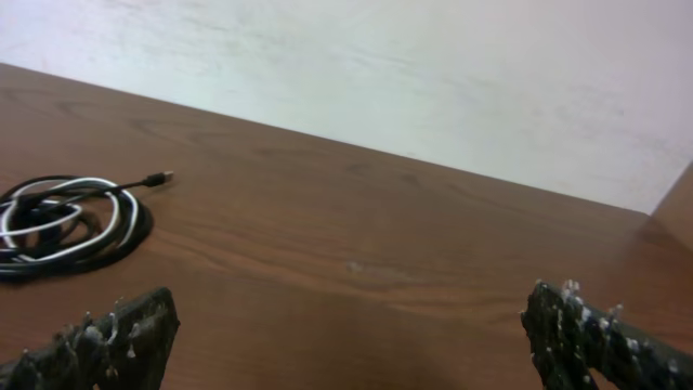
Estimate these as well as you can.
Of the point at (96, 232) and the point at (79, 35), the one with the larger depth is the point at (79, 35).
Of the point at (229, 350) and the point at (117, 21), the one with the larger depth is the point at (117, 21).
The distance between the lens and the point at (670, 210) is 60 centimeters.
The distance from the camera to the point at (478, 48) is 53 centimeters.
